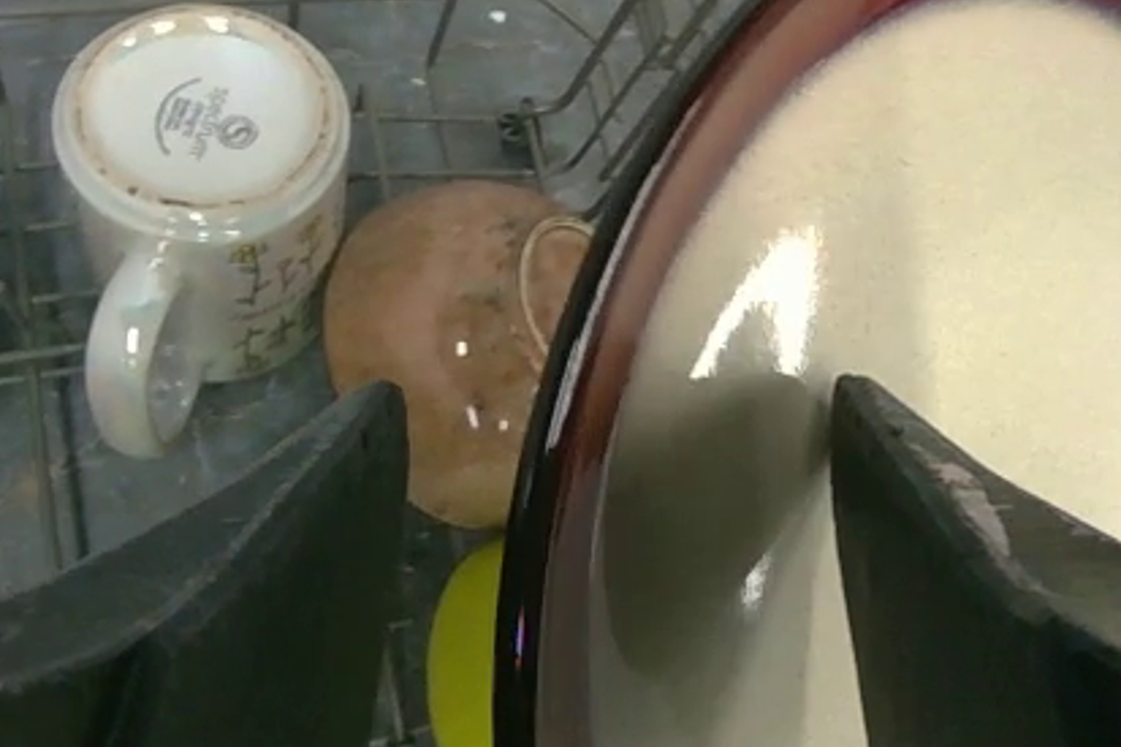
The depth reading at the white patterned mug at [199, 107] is 35.6 cm.
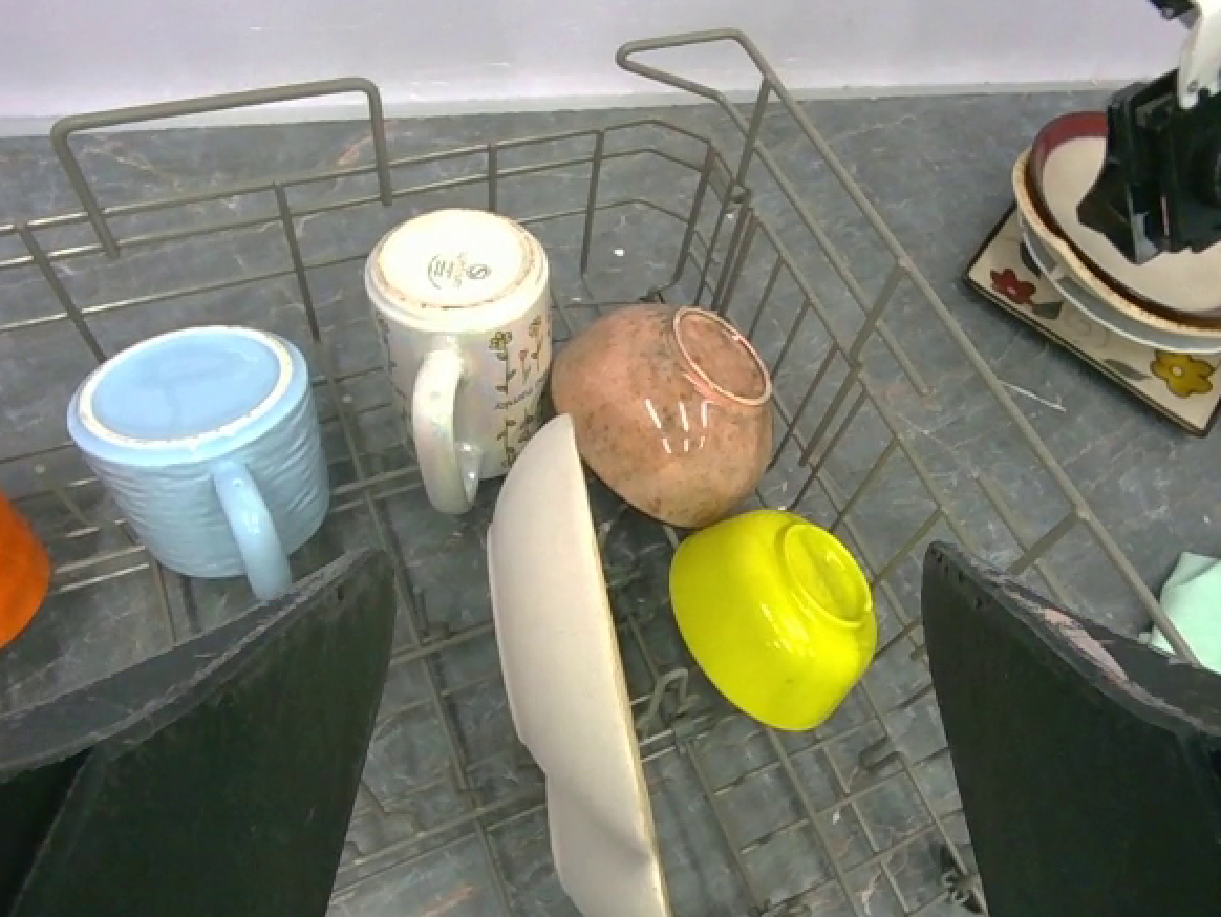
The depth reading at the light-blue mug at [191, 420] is 39.3 cm.
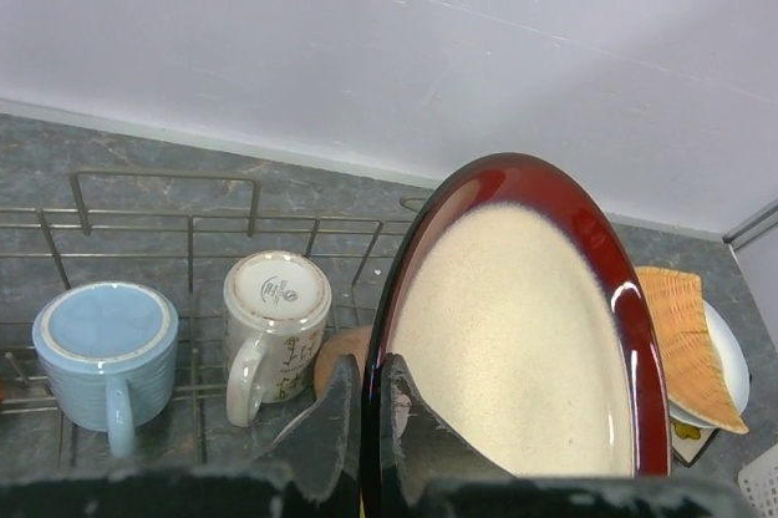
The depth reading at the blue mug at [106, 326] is 41.1 cm.
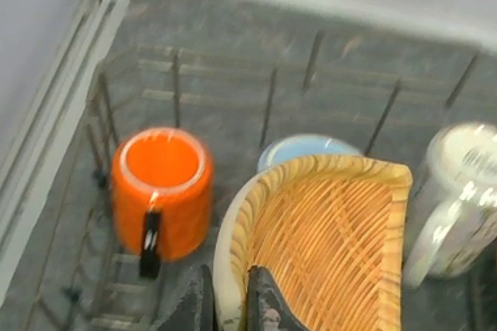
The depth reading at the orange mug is 47.1 cm.
